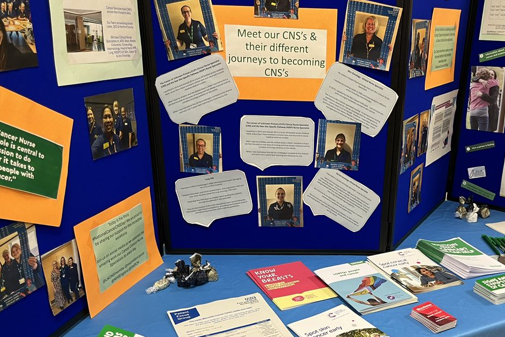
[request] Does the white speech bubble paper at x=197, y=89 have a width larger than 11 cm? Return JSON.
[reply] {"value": true}
